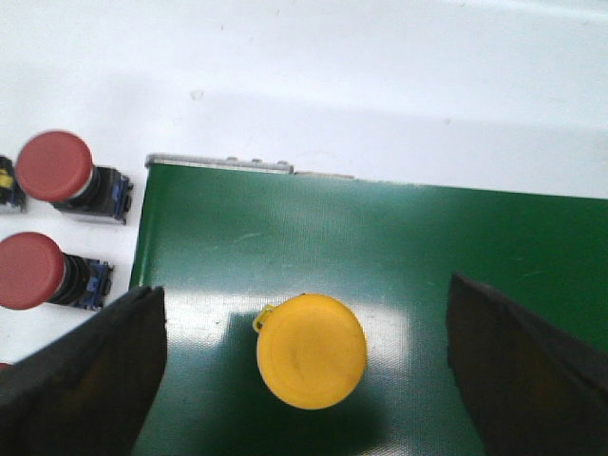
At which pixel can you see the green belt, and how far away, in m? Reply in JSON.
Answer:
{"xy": [427, 246], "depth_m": 0.241}

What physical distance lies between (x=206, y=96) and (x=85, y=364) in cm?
27.7

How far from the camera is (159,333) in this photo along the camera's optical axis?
0.10 metres

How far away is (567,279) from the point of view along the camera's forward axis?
9.47 inches

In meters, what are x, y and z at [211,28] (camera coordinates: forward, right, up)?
(0.344, -0.069, 0.132)

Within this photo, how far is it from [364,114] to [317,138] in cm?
3.8

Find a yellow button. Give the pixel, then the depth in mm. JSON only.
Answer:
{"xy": [310, 351], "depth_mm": 142}

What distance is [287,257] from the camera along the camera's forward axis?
0.781ft

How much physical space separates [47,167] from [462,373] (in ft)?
0.72

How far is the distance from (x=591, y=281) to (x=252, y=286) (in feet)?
0.57

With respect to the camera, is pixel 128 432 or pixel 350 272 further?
pixel 350 272

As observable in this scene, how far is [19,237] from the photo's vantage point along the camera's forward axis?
0.23 meters

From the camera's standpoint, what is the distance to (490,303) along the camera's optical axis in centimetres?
9.6

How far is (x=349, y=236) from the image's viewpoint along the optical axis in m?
0.24

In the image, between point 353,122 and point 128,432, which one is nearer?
point 128,432

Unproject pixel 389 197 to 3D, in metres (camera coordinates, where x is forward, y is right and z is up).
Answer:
(0.247, 0.045, 0.005)

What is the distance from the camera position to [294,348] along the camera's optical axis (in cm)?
14.2

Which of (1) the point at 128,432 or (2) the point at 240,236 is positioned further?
(2) the point at 240,236

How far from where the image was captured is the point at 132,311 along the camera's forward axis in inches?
3.63
